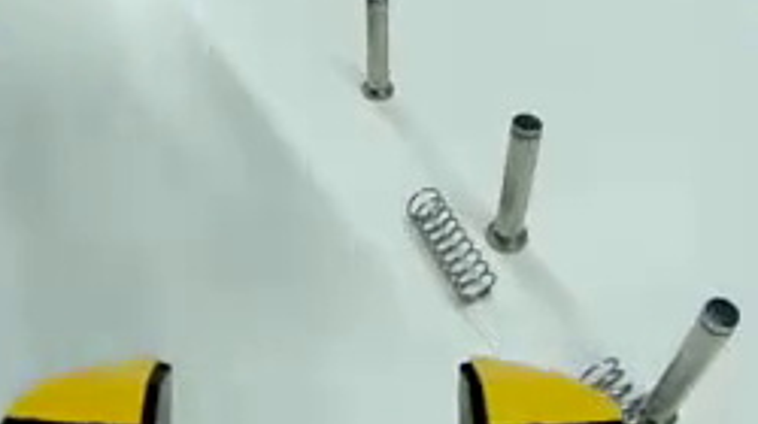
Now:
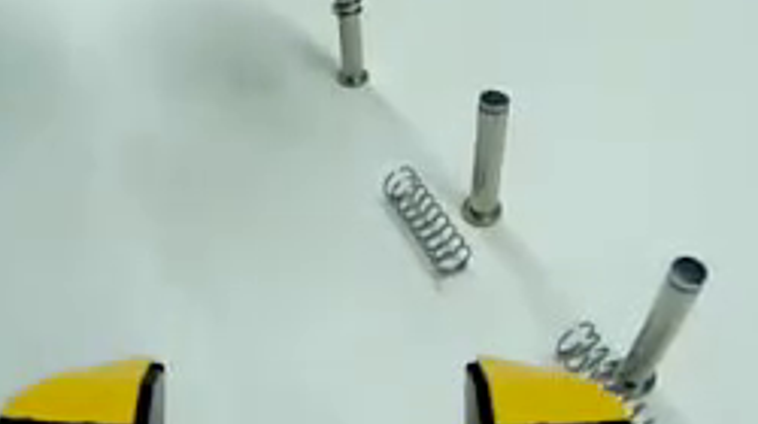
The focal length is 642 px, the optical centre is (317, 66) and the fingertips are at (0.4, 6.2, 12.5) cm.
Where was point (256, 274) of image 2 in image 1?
[271, 292]
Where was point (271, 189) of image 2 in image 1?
[289, 204]
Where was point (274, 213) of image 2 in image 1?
[292, 229]
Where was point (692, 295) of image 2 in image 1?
[724, 338]
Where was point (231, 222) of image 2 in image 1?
[248, 237]
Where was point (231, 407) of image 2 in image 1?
[239, 410]
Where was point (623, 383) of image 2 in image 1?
[644, 421]
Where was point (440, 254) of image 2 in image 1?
[463, 280]
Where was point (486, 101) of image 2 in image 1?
[519, 125]
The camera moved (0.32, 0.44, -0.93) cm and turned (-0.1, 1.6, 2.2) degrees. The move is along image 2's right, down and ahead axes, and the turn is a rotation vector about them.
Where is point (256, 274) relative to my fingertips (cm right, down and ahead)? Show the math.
Match in image 1: (271, 292)
Lens distortion: too large to triangulate
Estimated depth ≈ 23.5 cm
Right of the camera ≈ -2.3 cm
Down from the camera ≈ 7.9 cm
Offset = (right, down, depth) − fingertips = (-2.3, 7.9, 23.5) − (0.4, 6.2, 12.5) = (-2.7, 1.7, 11.0) cm
Between the fingers? no
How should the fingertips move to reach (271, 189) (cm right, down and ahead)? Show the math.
Match in image 1: (289, 204)
Lens distortion: small
Without the rotation = (289, 204) rotated by (0.1, -1.6, -2.2) degrees = (276, 204)
Parallax in y = 204 − 189 = 15 px
Pixels from centre = 204 − 66 = 138 px
Depth = (focal length × move down − pixels from centre × move ahead) ÷ parallax = (642 × 0.44 − 138 × (-0.93)) ÷ 15 = (282.48 − (-128.34)) ÷ 15 = 410.82 ÷ 15 = 27.4 cm
Right of the camera = (x − centre x) × depth ÷ focal length = (271 − 317) × 27.4 ÷ 642 = -2.0 cm
Down from the camera = (y − centre y) × depth ÷ focal length = (189 − 66) × 27.4 ÷ 642 = 5.2 cm
Offset = (right, down, depth) − fingertips = (-2.0, 5.2, 27.4) − (0.4, 6.2, 12.5) = (-2.4, -1.0, 14.9) cm
Between the fingers? no
